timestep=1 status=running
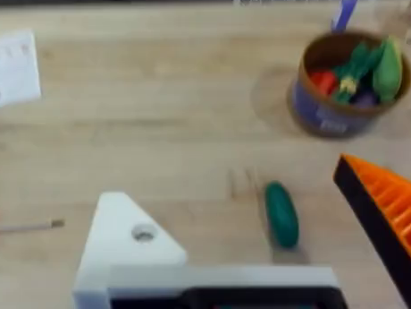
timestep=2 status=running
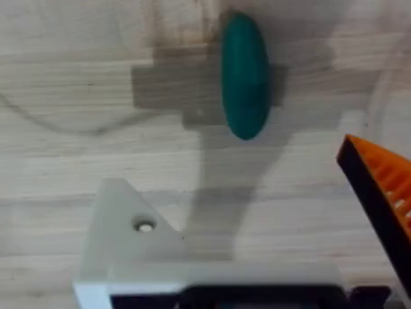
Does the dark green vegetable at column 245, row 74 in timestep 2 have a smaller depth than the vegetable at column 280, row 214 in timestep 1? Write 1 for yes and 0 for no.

1

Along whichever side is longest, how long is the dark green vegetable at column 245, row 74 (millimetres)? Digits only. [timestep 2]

86

